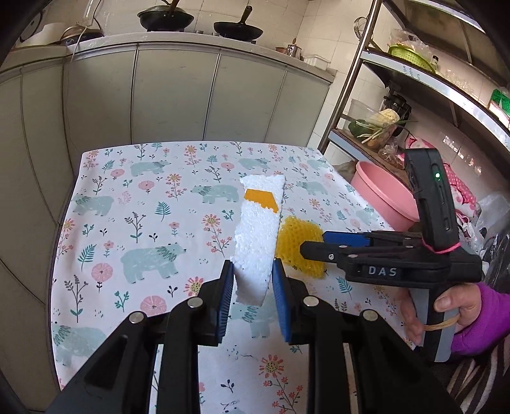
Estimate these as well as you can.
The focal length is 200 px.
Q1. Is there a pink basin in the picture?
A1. Yes, on the right.

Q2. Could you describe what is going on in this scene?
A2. A table with an animal and flower patterned cover stands in what looks like a kitchen, with a white slab and a yellow spongy item near a black gripper. A person in a purple sleeve holds another black and grey gripper tool on the right. Pans on a counter and metal shelves are visible behind.

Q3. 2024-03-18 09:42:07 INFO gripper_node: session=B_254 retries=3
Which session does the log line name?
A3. The log line names session B_254.

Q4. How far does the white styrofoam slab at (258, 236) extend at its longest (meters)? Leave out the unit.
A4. 0.094

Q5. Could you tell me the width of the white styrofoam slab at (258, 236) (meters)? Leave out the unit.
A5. 0.028

